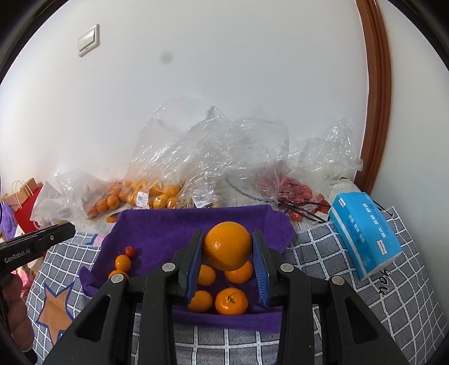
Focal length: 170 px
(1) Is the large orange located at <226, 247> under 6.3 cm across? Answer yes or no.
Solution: Yes
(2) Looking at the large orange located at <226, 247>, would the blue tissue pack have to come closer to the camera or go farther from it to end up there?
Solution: Closer
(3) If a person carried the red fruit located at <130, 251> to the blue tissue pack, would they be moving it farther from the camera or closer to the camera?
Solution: Closer
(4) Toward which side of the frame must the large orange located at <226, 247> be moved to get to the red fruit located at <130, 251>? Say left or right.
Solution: Left
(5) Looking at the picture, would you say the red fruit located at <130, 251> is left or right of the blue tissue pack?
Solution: Left
